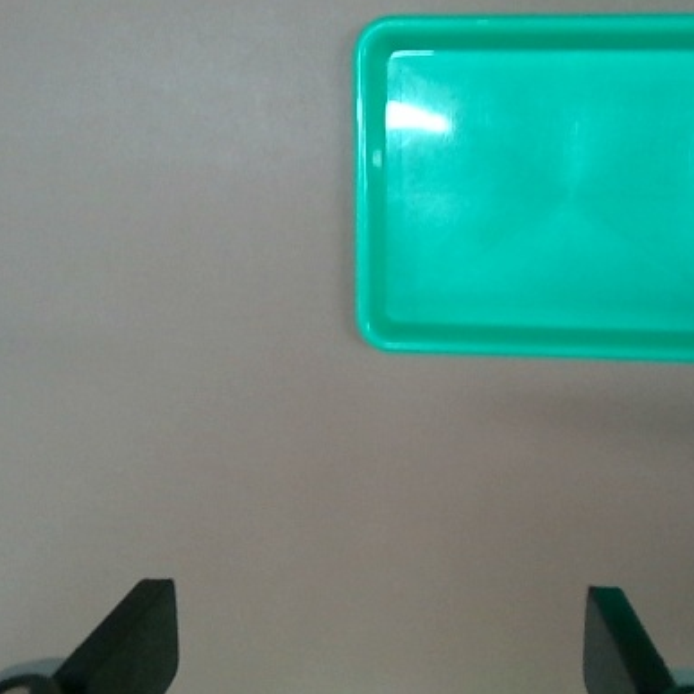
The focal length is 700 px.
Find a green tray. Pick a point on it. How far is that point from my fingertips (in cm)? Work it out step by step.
Where the fingertips would meet: pixel (381, 627), depth: about 16.4 cm
Green tray: pixel (581, 185), depth: about 54.4 cm
Ahead = object depth - fingertip depth = 54.4 - 16.4 = 38.0 cm
Right of the fingertips: about 13.3 cm
Down from the fingertips: about -20.3 cm
Total distance = sqrt(ahead^2 + right^2 + down^2) = sqrt(38.0^2 + 13.3^2 + (-20.3)^2) = 45.1 cm
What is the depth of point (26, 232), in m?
0.593
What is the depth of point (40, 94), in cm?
56.2
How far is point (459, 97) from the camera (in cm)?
53.6
